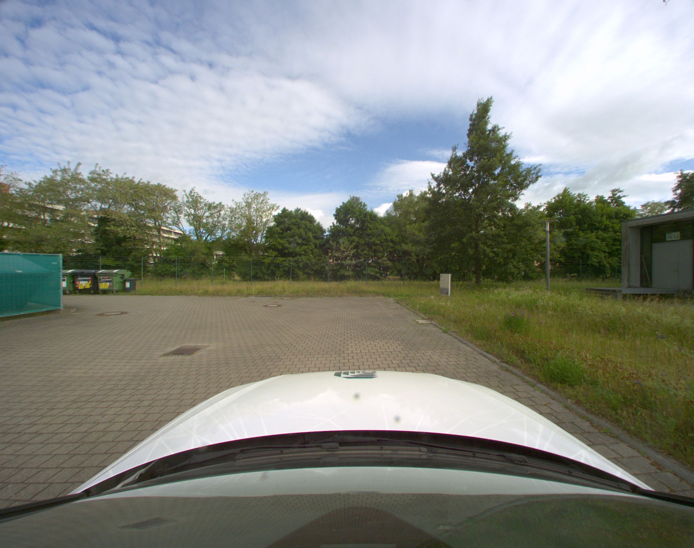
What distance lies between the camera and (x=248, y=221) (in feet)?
104

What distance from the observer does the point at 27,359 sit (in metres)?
4.80

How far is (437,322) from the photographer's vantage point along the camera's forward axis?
23.4ft

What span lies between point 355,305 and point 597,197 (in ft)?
146

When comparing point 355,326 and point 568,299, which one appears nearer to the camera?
point 355,326

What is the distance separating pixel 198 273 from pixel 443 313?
3313 cm

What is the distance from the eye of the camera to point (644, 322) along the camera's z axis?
5.59 m

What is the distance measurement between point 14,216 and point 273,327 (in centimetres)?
4772

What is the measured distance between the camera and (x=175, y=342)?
240 inches

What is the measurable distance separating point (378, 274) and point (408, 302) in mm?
20023

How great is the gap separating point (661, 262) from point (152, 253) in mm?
46681

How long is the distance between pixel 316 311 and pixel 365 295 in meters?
5.46

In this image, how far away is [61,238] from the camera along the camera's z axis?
2963 cm

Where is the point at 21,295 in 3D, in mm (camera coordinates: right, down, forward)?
(-9860, 670, 7737)

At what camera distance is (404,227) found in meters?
33.8

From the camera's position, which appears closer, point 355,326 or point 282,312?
point 355,326

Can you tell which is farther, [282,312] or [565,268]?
[565,268]

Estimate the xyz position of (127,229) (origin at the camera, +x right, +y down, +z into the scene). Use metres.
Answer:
(-26.32, -4.95, 30.44)

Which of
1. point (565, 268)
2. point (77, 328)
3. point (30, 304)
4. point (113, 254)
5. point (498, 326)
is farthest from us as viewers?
point (565, 268)

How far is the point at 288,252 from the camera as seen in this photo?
108 ft

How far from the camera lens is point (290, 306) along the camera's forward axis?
11.5 metres

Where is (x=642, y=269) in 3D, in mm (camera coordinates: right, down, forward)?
(17626, -213, 15756)

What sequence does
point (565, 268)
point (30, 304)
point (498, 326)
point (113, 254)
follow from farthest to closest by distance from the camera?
point (565, 268)
point (113, 254)
point (30, 304)
point (498, 326)
